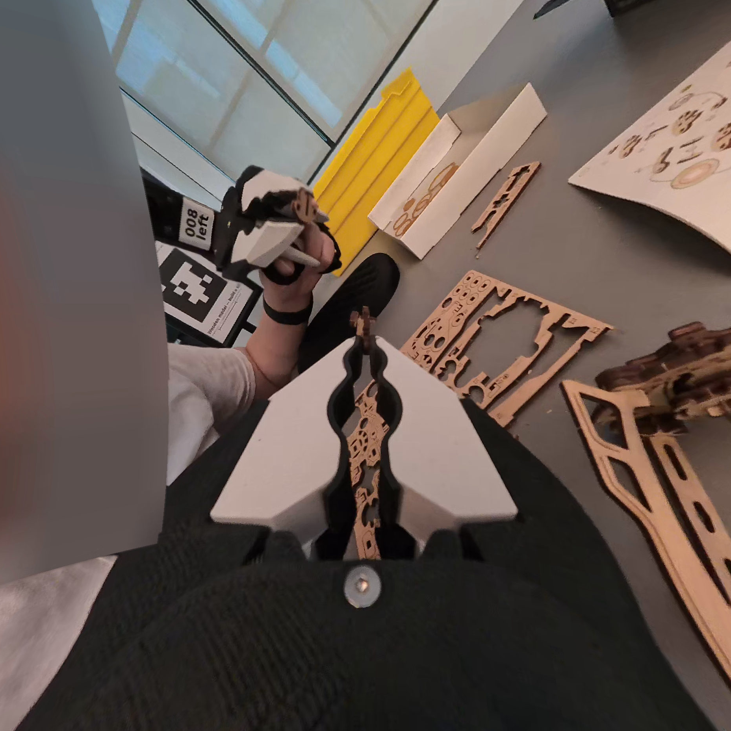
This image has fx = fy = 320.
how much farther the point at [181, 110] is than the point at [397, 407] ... 220.7 cm
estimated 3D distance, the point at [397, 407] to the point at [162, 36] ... 321.7 cm
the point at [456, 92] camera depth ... 56.3 cm
